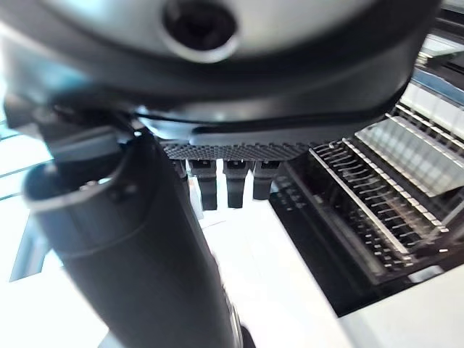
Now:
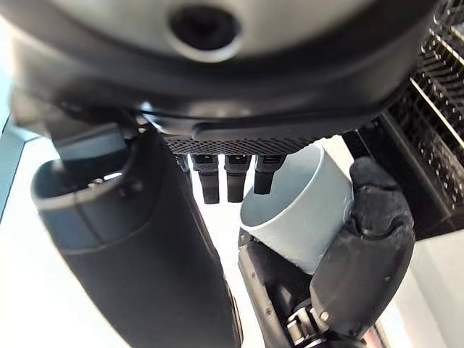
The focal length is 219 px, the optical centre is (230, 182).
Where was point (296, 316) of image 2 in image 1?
out of view
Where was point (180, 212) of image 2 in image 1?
on the gripper
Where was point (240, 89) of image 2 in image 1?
on the gripper
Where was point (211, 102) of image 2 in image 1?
on the gripper
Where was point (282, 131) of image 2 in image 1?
on the gripper
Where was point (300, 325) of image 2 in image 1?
out of view
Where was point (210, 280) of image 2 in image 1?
on the gripper
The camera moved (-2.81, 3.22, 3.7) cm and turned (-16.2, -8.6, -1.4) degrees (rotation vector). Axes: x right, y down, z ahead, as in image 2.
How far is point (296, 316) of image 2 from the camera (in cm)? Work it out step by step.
Match in image 1: out of view, so can't triangulate
Depth ≈ 15.2 cm
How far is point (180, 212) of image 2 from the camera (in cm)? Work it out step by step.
Match in image 1: it moves with the camera, so can't triangulate
Depth ≈ 6.2 cm
